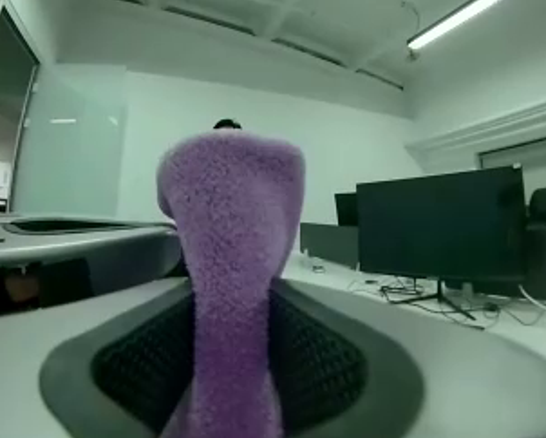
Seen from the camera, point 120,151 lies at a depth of 213 cm.
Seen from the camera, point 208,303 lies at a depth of 10 cm.
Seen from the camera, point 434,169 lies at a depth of 397 cm.
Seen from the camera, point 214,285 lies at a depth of 10 cm.
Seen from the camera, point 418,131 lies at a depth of 402 cm.
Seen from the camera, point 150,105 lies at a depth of 240 cm.
